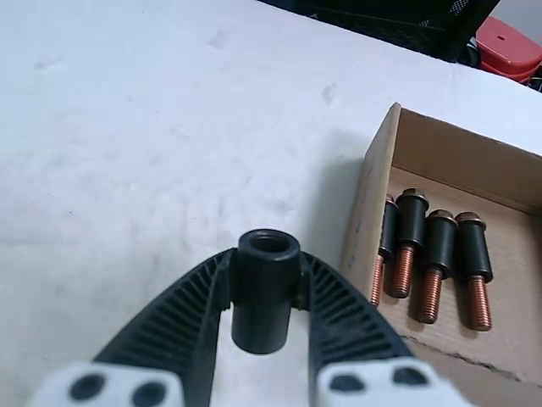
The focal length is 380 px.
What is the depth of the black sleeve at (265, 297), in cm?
13.2
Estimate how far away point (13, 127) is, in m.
0.243
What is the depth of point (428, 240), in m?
0.232
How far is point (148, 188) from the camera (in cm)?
23.3
